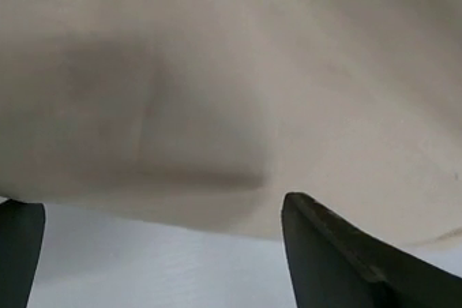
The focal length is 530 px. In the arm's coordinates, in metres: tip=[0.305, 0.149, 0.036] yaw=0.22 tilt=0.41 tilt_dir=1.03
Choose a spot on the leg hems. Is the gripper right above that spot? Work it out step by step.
Leg hems: pixel (105, 180)
Where the gripper would land: (143, 167)
Error right in the image ≈ -0.012 m
Error up in the image ≈ -0.002 m
Image right, in the arm's axes = (cos(yaw), sin(yaw)) = (cos(0.22), sin(0.22)) = (0.976, 0.218)
Image up, in the arm's axes = (-sin(yaw), cos(yaw)) = (-0.218, 0.976)
Move = error right · image right + error up · image up = -0.012 · (0.976, 0.218) + (-0.002) · (-0.218, 0.976) = (-0.011, -0.005) m
Target = tip + move = (0.305, 0.149) + (-0.011, -0.005) = (0.294, 0.144) m
Distance to move = √((-0.011)² + (-0.005)²) = 0.012 m
Lined up (within 0.02 m)? 0.012 < 0.02, so yes
